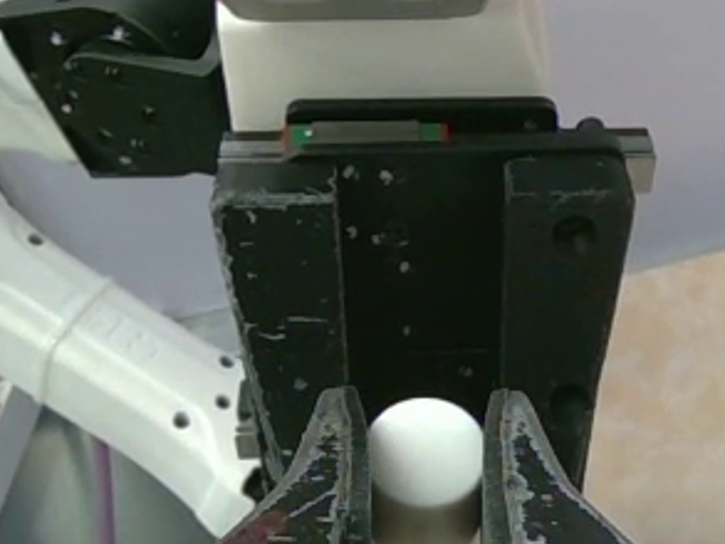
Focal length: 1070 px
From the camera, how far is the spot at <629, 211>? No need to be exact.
18 centimetres
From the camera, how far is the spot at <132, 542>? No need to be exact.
68 centimetres
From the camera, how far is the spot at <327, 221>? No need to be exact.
18 centimetres
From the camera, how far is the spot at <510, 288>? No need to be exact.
19 centimetres
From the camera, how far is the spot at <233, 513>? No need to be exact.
46 centimetres
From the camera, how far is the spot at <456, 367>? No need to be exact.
21 centimetres
